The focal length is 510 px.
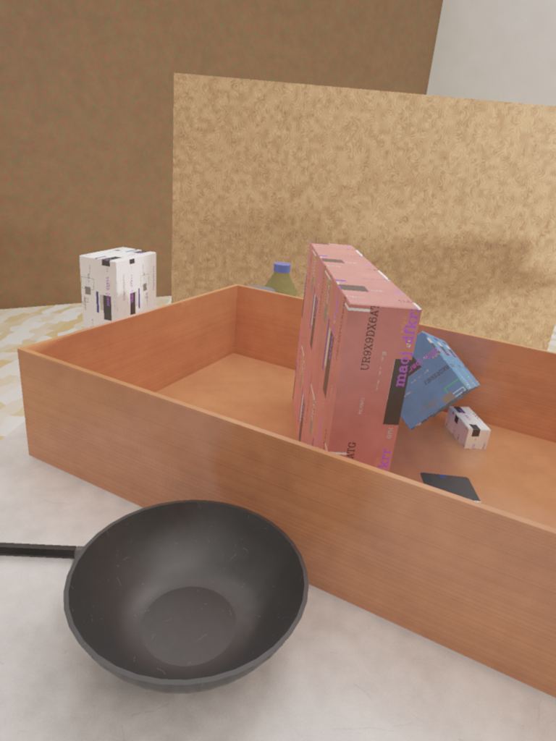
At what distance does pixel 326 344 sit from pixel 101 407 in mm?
210

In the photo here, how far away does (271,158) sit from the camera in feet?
3.45

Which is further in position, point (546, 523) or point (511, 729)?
point (546, 523)

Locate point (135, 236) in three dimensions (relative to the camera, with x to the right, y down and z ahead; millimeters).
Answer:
(-904, -844, 3228)

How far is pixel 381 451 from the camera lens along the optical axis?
411mm

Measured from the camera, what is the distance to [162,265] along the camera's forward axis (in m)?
3.41

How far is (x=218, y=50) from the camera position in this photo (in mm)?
3121

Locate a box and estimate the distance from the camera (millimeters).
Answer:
(352, 356), 379 millimeters

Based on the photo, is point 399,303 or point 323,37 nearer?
point 399,303

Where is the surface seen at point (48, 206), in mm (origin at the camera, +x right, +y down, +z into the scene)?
(-1294, -923, 2874)

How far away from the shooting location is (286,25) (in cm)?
332.1

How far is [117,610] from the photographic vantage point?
0.36m

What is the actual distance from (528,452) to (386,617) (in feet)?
1.16

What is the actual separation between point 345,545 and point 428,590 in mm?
64

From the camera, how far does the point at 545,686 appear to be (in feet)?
1.11

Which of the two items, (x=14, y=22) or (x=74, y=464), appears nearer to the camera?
(x=74, y=464)

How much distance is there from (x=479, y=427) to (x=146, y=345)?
16.91 inches

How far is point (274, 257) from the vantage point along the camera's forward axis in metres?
1.12
